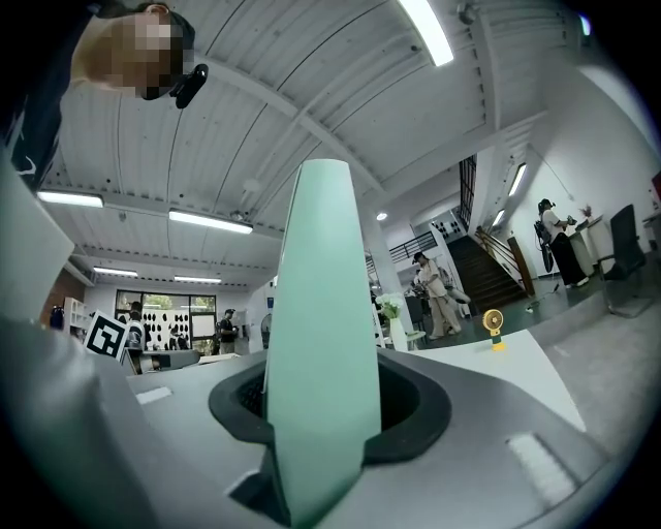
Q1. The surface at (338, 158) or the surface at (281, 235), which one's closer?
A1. the surface at (338, 158)

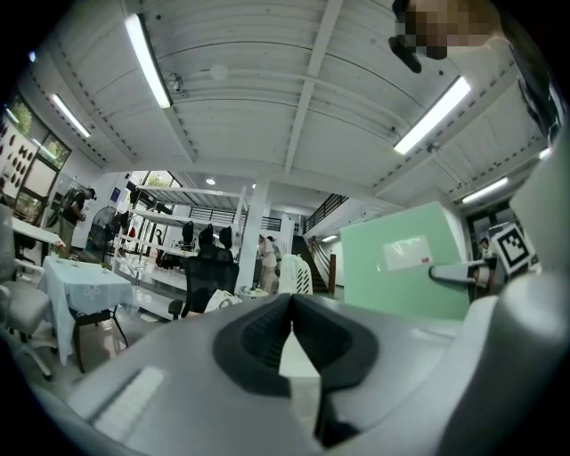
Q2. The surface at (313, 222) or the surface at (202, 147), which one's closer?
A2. the surface at (202, 147)

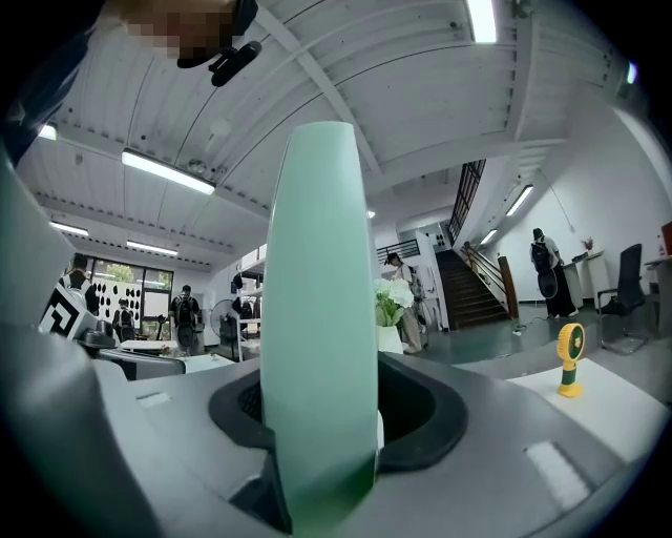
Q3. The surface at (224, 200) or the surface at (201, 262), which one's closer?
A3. the surface at (224, 200)

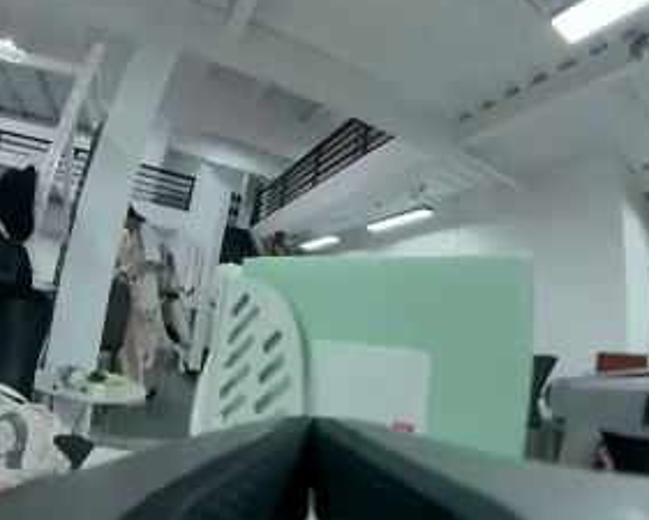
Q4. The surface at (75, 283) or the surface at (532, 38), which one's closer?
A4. the surface at (75, 283)

